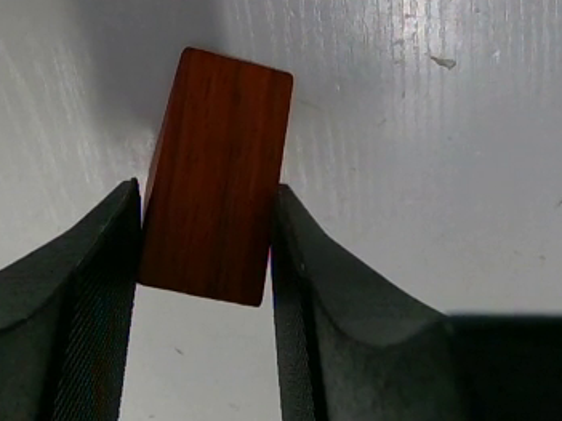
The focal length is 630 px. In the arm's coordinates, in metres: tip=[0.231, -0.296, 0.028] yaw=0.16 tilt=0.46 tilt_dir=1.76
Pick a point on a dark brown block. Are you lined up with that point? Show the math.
Dark brown block: pixel (212, 184)
Going straight down, the gripper lands at: (205, 195)
Offset right in the picture ≈ 0.001 m
Offset up in the picture ≈ 0.003 m
Picture right, in the arm's axes = (cos(yaw), sin(yaw)) = (cos(0.16), sin(0.16)) = (0.987, 0.159)
Picture up, in the arm's axes = (-sin(yaw), cos(yaw)) = (-0.159, 0.987)
Move = offset right × picture right + offset up × picture up = 0.001 × (0.987, 0.159) + 0.003 × (-0.159, 0.987) = (0.001, 0.003) m
Goal = tip + move = (0.231, -0.296) + (0.001, 0.003) = (0.232, -0.293) m
Length of the move = √(0.001² + 0.003²) = 0.003 m
Lined up (within 0.02 m)? 0.003 < 0.02, so yes
